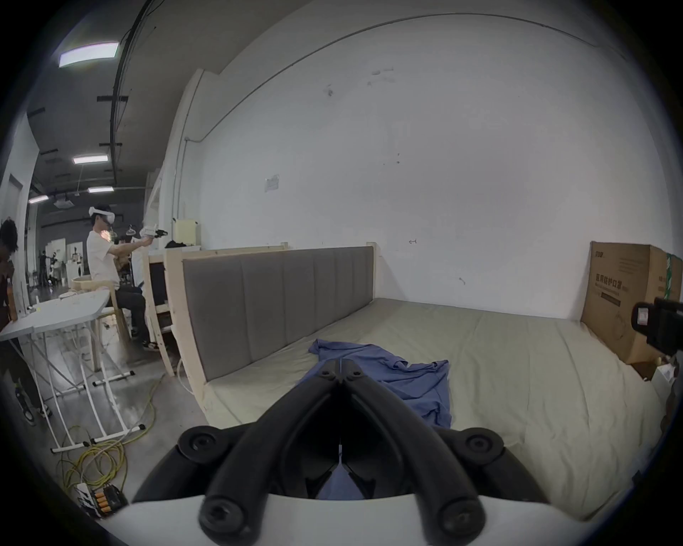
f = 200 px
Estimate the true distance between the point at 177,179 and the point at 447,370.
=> Around 4.46m
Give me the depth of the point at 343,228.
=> Around 1.48m
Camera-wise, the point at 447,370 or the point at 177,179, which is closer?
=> The point at 447,370
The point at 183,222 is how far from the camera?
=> Around 2.64m
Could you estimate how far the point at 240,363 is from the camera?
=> Around 0.54m
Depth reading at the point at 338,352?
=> Around 0.65m
